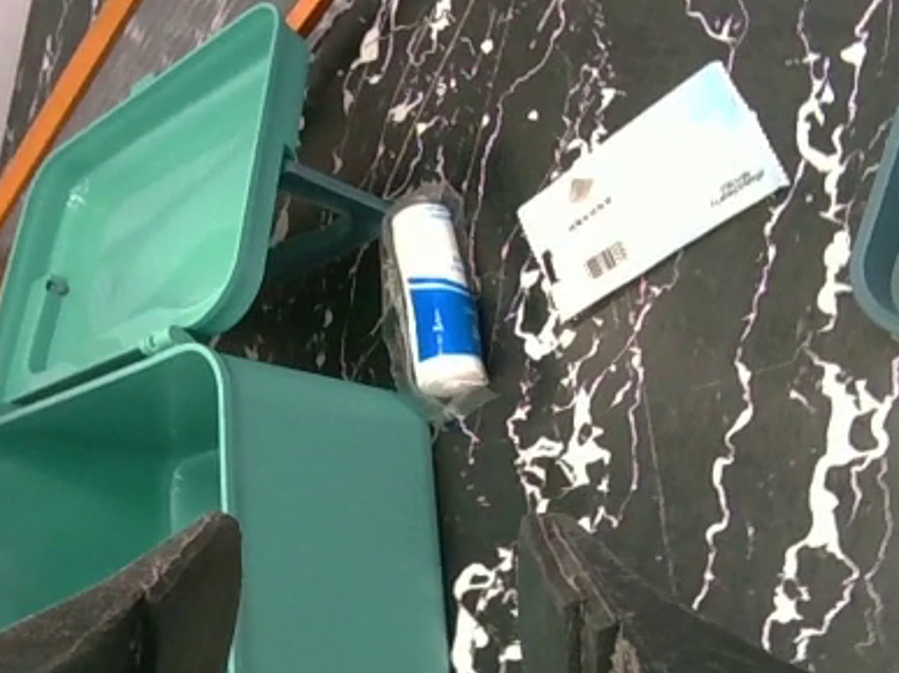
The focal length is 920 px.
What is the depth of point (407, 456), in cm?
40.2
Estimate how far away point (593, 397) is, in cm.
37.1
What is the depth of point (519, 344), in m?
0.397
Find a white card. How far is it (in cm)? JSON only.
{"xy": [691, 163], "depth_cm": 34.7}
